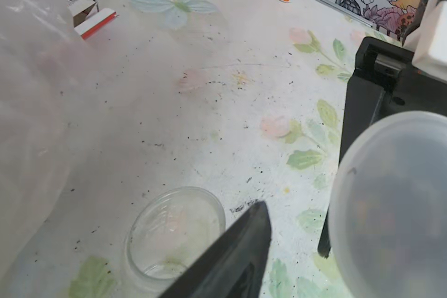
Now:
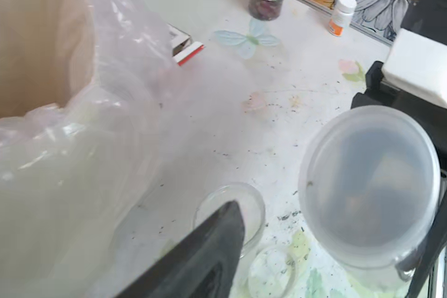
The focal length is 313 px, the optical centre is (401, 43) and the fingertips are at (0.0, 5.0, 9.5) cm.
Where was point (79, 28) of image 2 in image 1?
out of view
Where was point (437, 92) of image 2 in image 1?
out of view
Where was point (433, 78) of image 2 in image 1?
out of view
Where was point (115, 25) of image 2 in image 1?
out of view
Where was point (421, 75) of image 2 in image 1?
out of view
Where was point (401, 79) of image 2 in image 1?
out of view
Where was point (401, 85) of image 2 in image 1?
[435, 71]
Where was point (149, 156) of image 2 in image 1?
[50, 172]
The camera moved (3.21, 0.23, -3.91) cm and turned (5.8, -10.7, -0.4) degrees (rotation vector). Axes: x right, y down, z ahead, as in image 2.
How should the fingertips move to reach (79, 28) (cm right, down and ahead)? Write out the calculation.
Same point in image 1: out of view, so can't triangulate
Depth by eye ≈ 21.2 cm
Right of the camera = (x - centre x) * depth / focal length = (79 - 401) * 21.2 / 313 = -21.8 cm
Down from the camera = (y - centre y) * depth / focal length = (28 - 43) * 21.2 / 313 = -1.0 cm
Offset = (right, down, depth) - fingertips = (-21.8, -1.0, 21.2) - (0.0, 5.0, 9.5) = (-21.8, -6.0, 11.7) cm
Would closing now pinch that exact spot? no
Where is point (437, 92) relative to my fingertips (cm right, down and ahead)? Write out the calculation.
Same point in image 1: out of view, so can't triangulate
Depth by eye ≈ 13.2 cm
Right of the camera = (x - centre x) * depth / focal length = (437 - 401) * 13.2 / 313 = 1.5 cm
Down from the camera = (y - centre y) * depth / focal length = (92 - 43) * 13.2 / 313 = 2.1 cm
Offset = (right, down, depth) - fingertips = (1.5, 2.1, 13.2) - (0.0, 5.0, 9.5) = (1.5, -2.9, 3.7) cm
Would closing now pinch that exact spot? no
